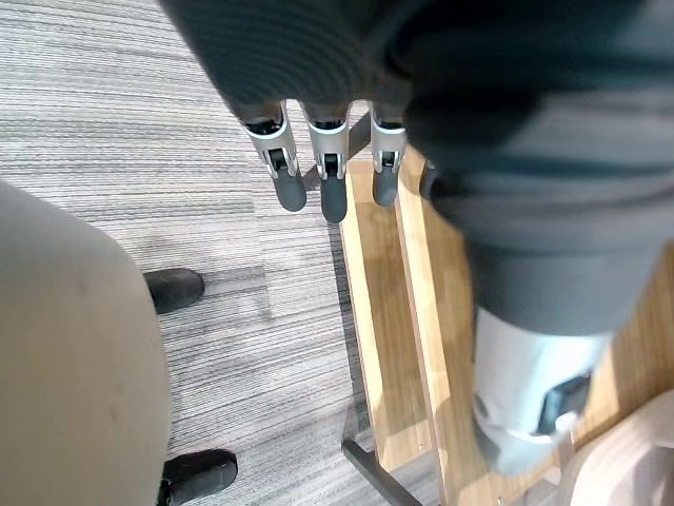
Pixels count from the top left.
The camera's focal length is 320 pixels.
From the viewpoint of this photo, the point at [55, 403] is 10.2cm away.
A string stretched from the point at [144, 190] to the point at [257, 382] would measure 35.8cm.
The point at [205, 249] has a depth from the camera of 51.9cm.
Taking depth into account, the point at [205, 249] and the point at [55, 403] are 44.3cm apart.
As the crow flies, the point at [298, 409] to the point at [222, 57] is 59.7cm.
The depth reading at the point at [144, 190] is 48.9cm.
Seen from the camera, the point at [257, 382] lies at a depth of 54.0cm.
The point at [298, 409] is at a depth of 56.9cm.
